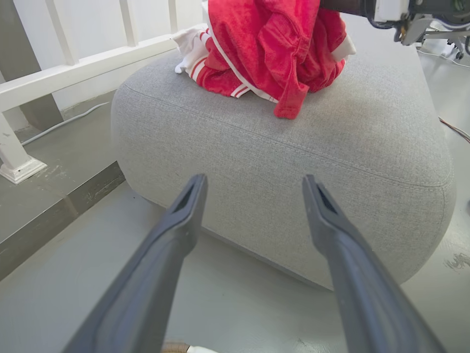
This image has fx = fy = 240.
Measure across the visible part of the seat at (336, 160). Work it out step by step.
Real size ≈ 52.5 cm
Endpoints: (132, 188), (448, 146)
Apparent size = √((448 - 132)² + (188 - 146)²) = 319 px
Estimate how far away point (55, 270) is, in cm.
45.2
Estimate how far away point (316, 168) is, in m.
0.291
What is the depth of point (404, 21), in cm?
20.9
